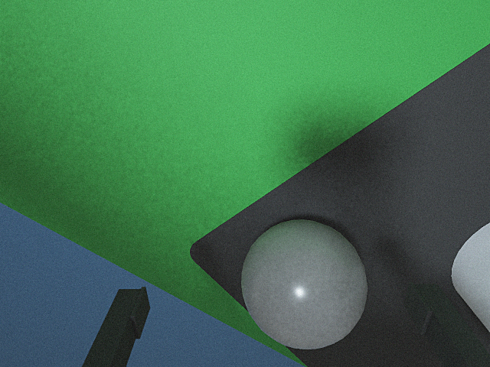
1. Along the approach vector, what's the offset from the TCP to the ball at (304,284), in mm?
18 millimeters along the approach axis.
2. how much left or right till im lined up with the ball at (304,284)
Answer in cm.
Close to 1.5 centimeters right.
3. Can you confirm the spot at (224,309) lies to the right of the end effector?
no
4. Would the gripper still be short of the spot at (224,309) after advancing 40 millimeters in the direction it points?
yes
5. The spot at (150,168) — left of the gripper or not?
yes
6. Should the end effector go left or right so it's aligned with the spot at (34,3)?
Confirmed: left.
